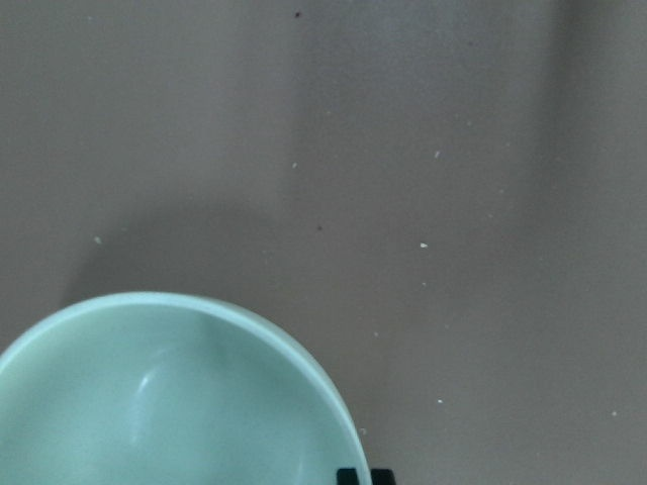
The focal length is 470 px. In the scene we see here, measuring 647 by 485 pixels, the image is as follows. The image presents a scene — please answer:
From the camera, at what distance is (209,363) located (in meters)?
0.189

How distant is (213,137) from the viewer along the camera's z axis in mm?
192

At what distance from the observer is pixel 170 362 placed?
18.9 centimetres

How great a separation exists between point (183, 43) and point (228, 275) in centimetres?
9.7

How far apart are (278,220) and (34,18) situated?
0.435 feet

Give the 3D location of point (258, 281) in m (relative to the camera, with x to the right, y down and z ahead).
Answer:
(-0.028, 0.017, 0.194)

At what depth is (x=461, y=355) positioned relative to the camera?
0.628ft

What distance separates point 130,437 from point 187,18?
0.564ft

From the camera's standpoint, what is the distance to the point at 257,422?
190mm

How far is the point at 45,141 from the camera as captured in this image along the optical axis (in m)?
0.197

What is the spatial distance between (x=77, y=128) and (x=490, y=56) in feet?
0.562

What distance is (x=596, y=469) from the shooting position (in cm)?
19.0

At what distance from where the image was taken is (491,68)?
0.184 meters

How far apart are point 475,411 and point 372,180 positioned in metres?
0.104

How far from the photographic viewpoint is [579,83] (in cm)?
18.2

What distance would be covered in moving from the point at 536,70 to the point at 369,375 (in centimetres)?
13.9

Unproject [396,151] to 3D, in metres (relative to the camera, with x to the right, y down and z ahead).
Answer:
(0.029, -0.036, 0.188)

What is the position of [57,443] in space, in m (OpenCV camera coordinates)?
(-0.101, 0.076, 0.175)
